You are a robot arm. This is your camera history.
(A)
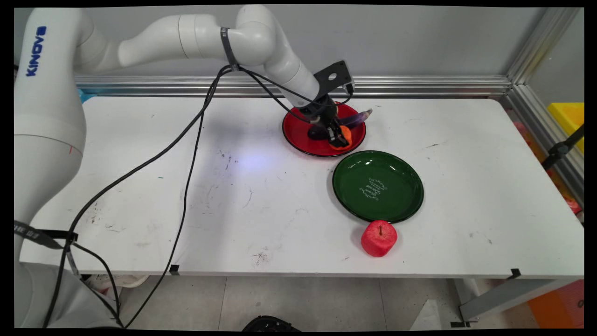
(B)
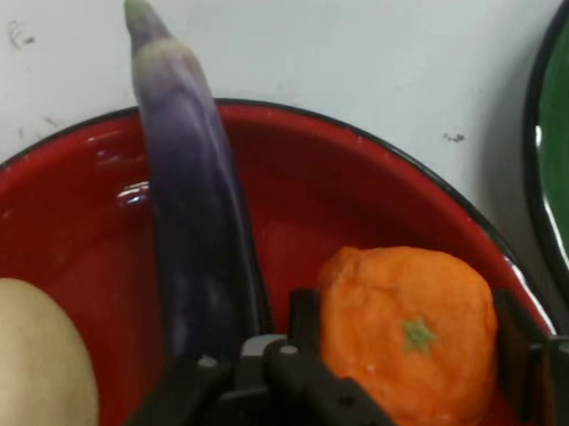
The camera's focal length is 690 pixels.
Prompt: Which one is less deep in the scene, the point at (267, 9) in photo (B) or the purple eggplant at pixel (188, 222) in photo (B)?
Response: the purple eggplant at pixel (188, 222) in photo (B)

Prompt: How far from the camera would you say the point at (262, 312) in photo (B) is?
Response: around 216 mm

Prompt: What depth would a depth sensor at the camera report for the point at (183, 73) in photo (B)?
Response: around 217 mm

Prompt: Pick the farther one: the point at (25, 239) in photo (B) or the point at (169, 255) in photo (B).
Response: the point at (25, 239) in photo (B)

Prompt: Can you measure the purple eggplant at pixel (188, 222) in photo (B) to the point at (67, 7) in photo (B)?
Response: around 153 mm

